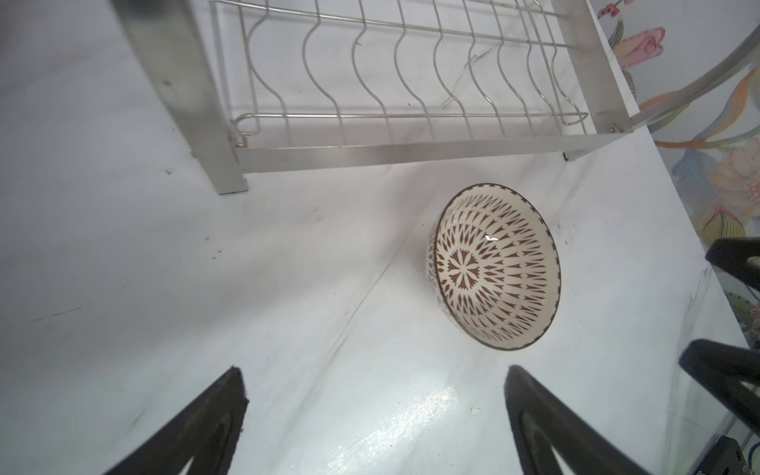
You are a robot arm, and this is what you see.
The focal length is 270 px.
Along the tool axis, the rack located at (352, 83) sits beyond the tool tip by twenty-two centimetres.
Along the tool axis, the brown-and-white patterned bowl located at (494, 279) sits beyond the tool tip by thirteen centimetres.
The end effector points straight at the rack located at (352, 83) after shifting two centimetres to the left and nine centimetres up.
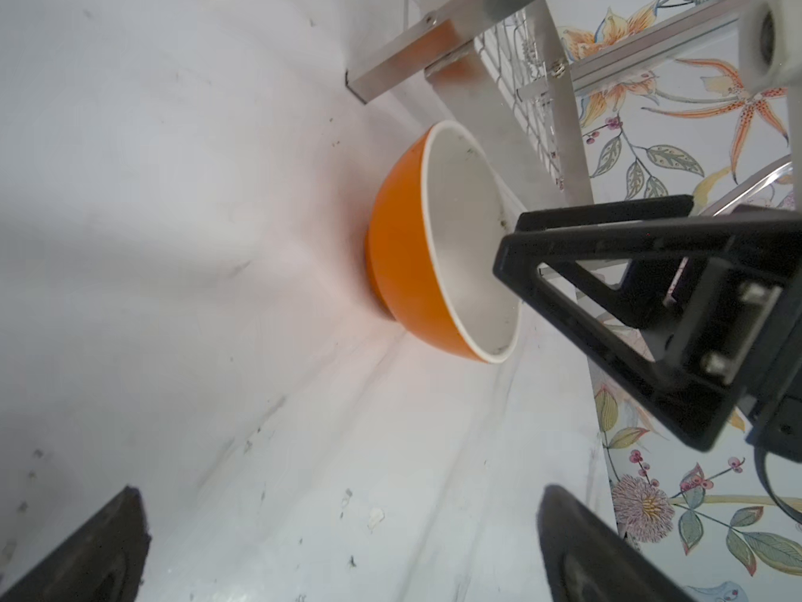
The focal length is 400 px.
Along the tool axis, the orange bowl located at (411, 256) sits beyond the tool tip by nine centimetres.
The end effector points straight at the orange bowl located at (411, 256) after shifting three centimetres to the right and two centimetres up.
